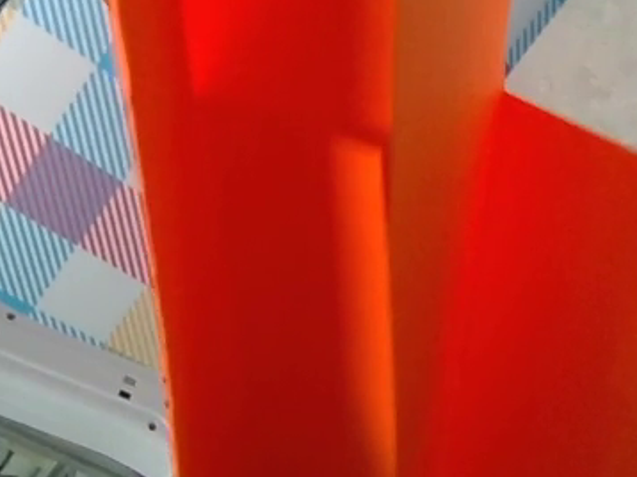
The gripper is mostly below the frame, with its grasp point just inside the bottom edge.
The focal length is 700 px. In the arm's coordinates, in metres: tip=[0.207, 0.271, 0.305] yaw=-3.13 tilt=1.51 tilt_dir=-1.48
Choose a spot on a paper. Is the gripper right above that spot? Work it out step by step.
Paper: at (290, 214)
Going straight down, the gripper lands: below the picture
Gap right in the picture ≈ 0.037 m
Gap up in the picture ≈ -0.015 m, after correcting for the viewing angle (in raw pixels, the point is above the landing spot)
Picture right, in the arm's axes = (cos(yaw), sin(yaw)) = (cos(-3.13), sin(-3.13)) = (-1.000, -0.012)
Picture up, in the arm's axes = (-sin(yaw), cos(yaw)) = (0.012, -1.000)
Move = gap right · picture right + gap up · picture up = 0.037 · (-1.000, -0.012) + (-0.015) · (0.012, -1.000) = (-0.037, 0.015) m
New position = tip + move = (0.207, 0.271) + (-0.037, 0.015) = (0.170, 0.286) m
Length of the move = √((-0.037)² + 0.015²) = 0.040 m
Lined up (within 0.02 m)? 0.040 ≥ 0.02, so no
